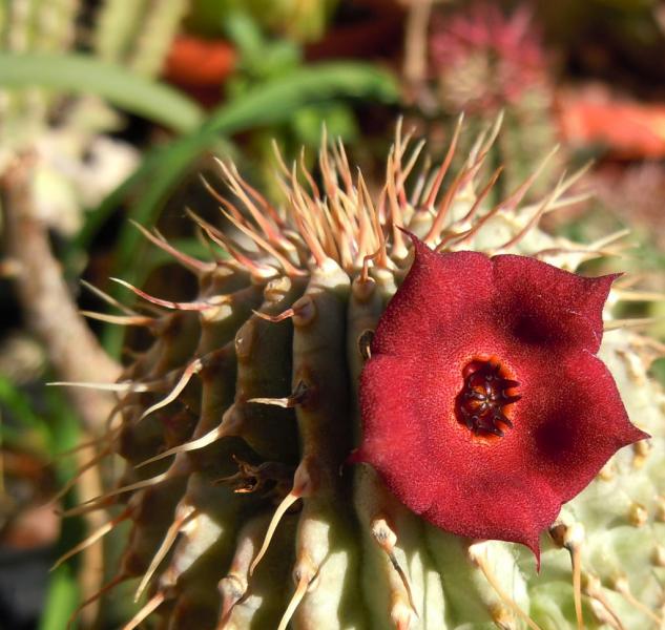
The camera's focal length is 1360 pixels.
The dark red flower — how wide is it in reality?
=> My estimate is 3.1 centimeters.
